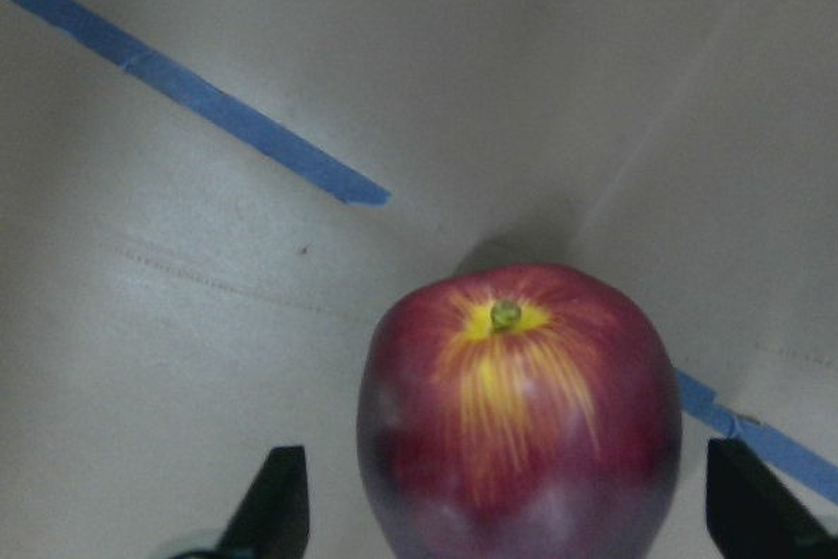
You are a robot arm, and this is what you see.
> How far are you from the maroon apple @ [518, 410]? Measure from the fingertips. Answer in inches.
1.7 in
